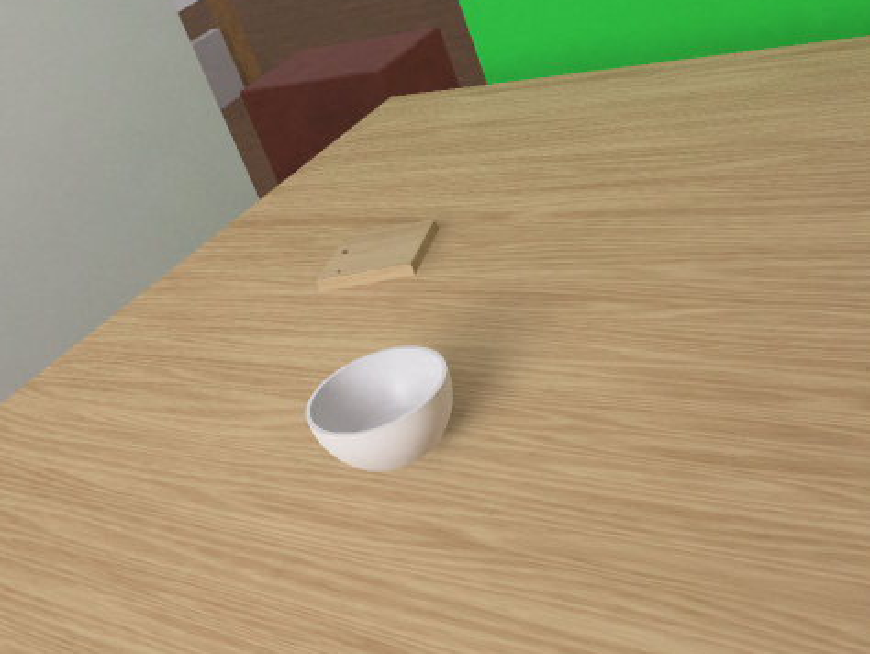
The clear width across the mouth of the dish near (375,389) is 76 millimeters.
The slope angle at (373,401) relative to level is 60°.
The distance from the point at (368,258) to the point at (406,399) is 205 millimeters.
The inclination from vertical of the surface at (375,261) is 89°.
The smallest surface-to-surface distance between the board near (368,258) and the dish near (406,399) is 159 millimeters.
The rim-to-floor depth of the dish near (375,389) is 31 millimeters.
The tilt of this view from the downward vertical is 63°.
